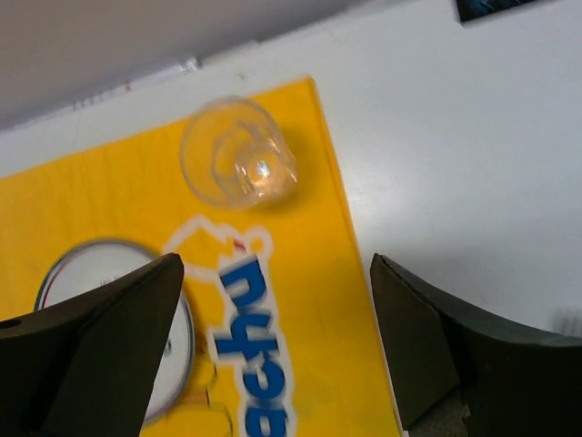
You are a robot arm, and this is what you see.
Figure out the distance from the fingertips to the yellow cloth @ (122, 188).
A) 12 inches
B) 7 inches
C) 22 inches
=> A)
